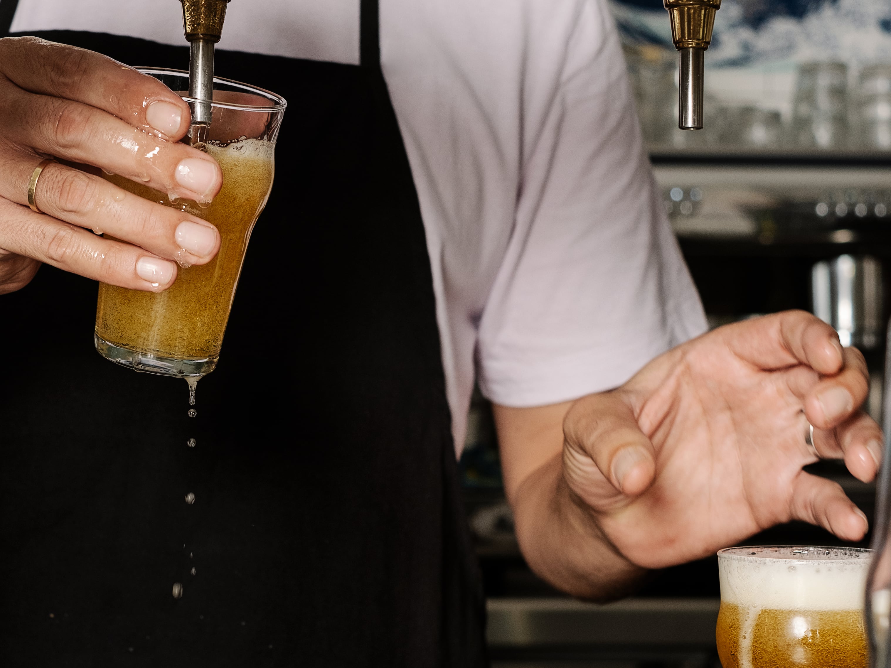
1. Quick check: how far is the pint glass at (211, 284) from the bartender at (306, 411)?
0.291 metres
2. Camera distance of the pint glass at (211, 284)?
0.819 metres
3. Is the surface at (359, 127) less than 1.8 metres away from where the picture was taken? Yes or no?
yes
4. Checking: how far is the bartender from my camera right now?
1.100 metres
5. Straight-line distance, the surface at (53, 504) to the surface at (359, 127)?
0.254 metres
6. Checking: how far is the surface at (459, 166) from my camera right now?
1.125 metres
